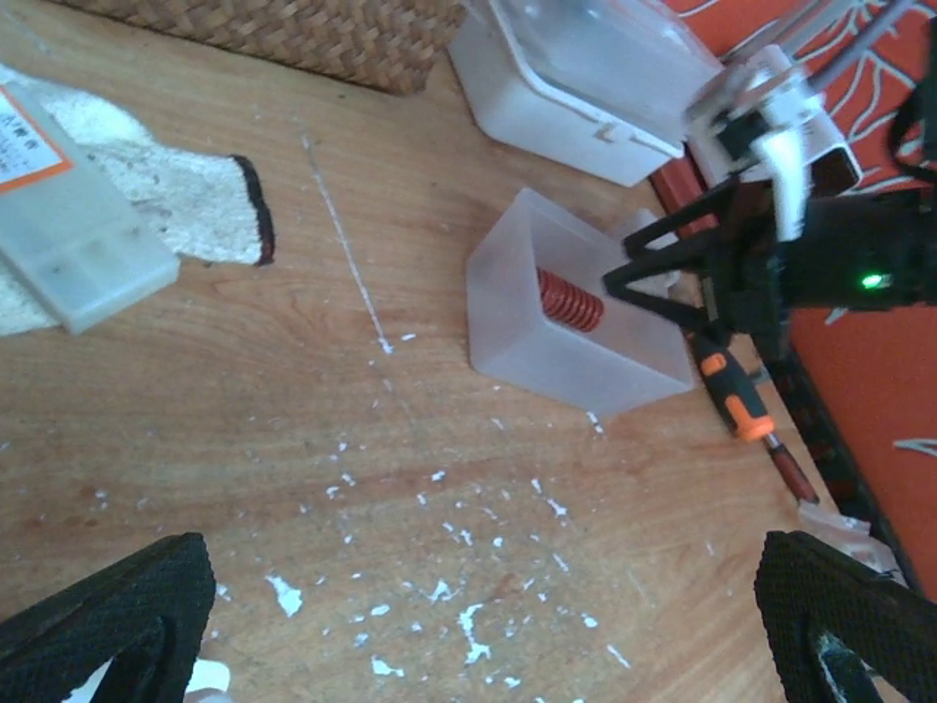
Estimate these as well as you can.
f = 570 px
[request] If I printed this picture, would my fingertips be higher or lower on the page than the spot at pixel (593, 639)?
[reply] higher
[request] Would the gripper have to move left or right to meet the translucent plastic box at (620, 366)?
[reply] right
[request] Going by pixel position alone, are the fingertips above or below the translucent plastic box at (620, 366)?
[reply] below
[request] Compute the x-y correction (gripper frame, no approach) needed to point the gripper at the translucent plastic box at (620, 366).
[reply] right: 0.083 meters, then down: 0.084 meters
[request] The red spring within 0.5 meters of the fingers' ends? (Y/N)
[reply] Y
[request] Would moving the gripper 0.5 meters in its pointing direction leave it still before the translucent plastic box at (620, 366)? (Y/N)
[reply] N
